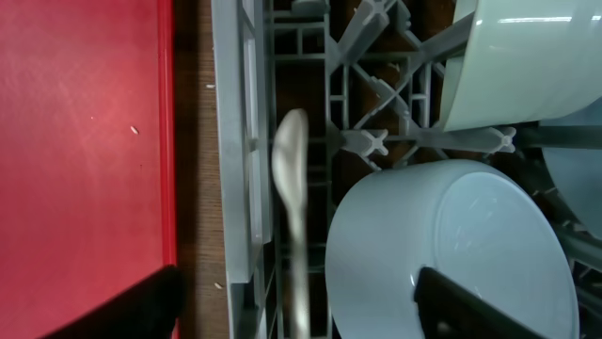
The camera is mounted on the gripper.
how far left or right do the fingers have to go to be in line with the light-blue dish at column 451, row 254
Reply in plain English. Just about 5.8 centimeters right.
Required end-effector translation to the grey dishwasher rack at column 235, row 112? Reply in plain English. It needs 2.3 centimeters left, 4.3 centimeters up and 4.0 centimeters forward.
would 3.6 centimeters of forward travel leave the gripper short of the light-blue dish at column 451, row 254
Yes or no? No.
